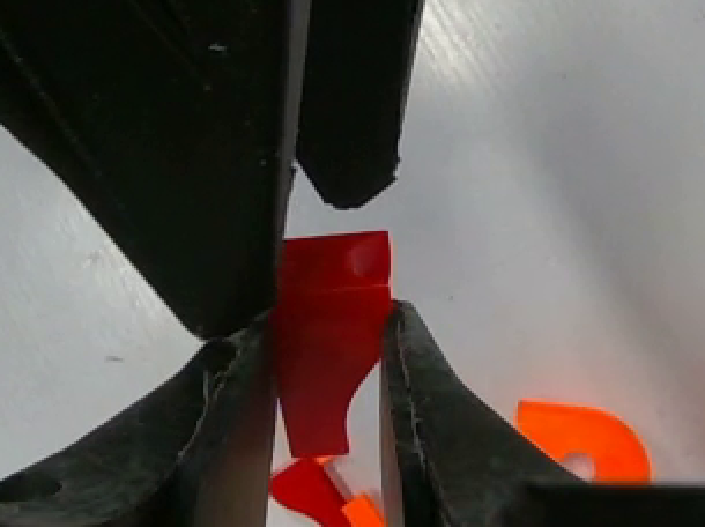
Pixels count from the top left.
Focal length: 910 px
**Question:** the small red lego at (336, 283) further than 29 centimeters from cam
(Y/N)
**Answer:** N.

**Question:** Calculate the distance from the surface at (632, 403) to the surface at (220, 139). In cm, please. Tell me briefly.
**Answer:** The surface at (220, 139) lies at a distance from the surface at (632, 403) of about 27.8 centimeters.

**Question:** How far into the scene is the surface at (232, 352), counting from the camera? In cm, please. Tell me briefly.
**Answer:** The surface at (232, 352) appears at a camera distance of 11.7 centimeters.

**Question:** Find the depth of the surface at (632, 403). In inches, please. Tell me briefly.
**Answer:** The camera sees the surface at (632, 403) at a depth of 13.6 inches.

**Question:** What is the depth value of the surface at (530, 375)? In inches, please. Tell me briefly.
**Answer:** The range from the camera to the surface at (530, 375) is 13.8 inches.

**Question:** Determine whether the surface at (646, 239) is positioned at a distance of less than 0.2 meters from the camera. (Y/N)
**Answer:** N.

